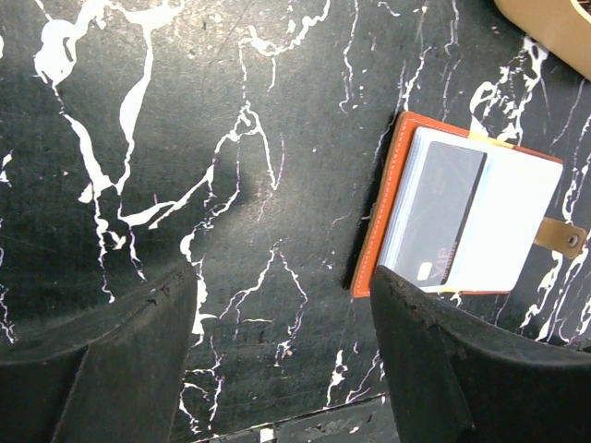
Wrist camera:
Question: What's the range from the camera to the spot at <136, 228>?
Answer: Around 16.2cm.

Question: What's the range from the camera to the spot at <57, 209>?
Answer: Around 14.6cm.

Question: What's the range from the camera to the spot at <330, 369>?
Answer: Around 24.7cm.

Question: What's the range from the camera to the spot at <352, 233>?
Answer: Around 22.0cm.

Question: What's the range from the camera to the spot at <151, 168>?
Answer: Around 15.8cm.

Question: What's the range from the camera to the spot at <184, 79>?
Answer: Around 15.3cm.

